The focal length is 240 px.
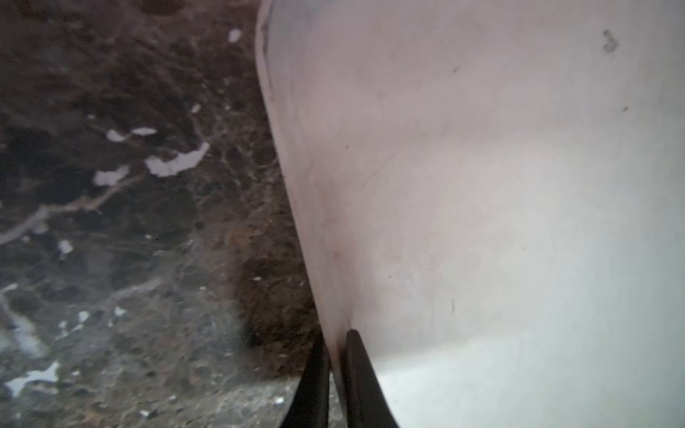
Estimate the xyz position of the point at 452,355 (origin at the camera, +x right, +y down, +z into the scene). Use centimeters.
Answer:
(4.9, 5.8, 10.2)

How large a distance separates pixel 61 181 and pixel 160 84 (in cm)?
4.3

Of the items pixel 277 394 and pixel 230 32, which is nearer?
pixel 230 32

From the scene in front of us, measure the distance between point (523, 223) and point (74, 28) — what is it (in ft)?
0.535

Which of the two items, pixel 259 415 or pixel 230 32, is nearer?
pixel 230 32

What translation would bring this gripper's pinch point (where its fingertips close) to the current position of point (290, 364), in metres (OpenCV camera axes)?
(-0.018, 0.008, 0.000)

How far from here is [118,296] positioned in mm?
84

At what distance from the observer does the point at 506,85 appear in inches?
3.46

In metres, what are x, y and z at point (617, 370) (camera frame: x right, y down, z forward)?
(0.126, 0.069, 0.108)

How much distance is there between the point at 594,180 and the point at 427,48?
0.272ft

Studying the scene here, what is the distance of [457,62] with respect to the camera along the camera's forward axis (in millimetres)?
86

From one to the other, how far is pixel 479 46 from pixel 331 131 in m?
0.060

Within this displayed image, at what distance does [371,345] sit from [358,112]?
87 mm

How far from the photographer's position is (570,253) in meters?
0.098

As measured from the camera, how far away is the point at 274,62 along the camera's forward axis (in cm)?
8.2

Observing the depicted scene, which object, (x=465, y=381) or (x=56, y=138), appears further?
(x=465, y=381)

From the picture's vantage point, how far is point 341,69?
0.275 ft

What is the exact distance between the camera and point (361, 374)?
0.071 m

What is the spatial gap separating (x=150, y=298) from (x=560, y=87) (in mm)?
167

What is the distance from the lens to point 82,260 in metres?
0.081

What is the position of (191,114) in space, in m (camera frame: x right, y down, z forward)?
(-0.047, -0.028, 0.078)

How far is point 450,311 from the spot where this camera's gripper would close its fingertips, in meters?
0.048

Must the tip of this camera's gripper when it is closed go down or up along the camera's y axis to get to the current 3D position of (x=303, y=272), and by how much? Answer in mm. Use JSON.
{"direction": "up", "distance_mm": 28}

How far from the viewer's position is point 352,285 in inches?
3.72

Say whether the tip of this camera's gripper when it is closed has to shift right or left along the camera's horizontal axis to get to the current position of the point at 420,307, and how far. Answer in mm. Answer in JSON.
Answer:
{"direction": "right", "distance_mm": 34}
